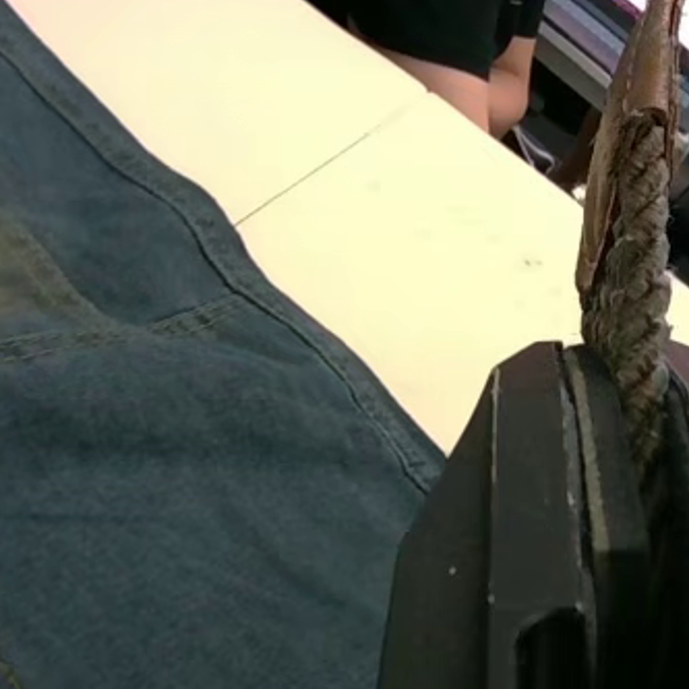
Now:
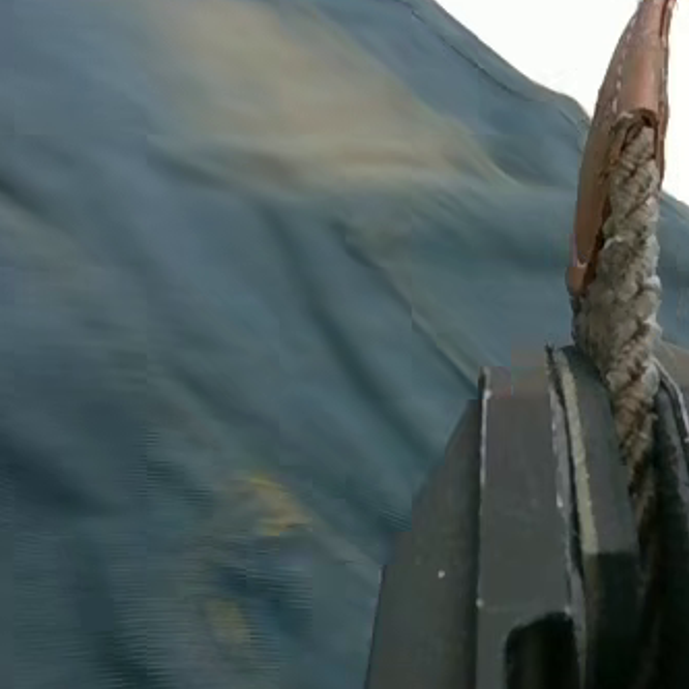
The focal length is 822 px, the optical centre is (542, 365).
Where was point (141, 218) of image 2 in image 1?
out of view
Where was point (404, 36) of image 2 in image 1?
out of view
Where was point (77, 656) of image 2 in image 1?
out of view
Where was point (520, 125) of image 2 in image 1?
[122, 227]
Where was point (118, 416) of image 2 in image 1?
out of view
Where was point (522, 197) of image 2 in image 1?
[102, 343]
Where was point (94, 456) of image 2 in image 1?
out of view
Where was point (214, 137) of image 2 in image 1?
out of view
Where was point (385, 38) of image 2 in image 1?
out of view
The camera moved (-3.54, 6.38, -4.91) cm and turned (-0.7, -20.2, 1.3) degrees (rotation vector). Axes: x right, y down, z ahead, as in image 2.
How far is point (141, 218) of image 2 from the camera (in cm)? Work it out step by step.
Match in image 1: out of view, so can't triangulate
Depth by eye ~ 26.5 cm
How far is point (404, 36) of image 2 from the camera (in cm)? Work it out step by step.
Match in image 1: out of view, so can't triangulate
Depth by eye ~ 44.6 cm
